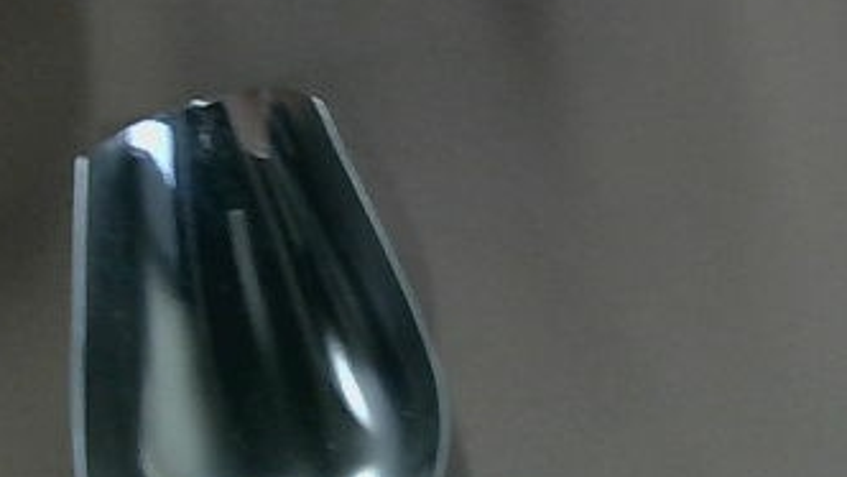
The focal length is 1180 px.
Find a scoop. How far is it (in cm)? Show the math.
Pixel: (261, 404)
Endpoints: (77, 462), (442, 462)
Size in the image = 442 − 77 = 365 px
Physical size ≈ 9.6 cm
Depth = focal length × physical size ÷ size in the image = 1180 × 9.6 ÷ 365 = 31.0 cm
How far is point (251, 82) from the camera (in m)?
0.348
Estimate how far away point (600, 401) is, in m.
0.340
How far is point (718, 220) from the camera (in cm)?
33.9
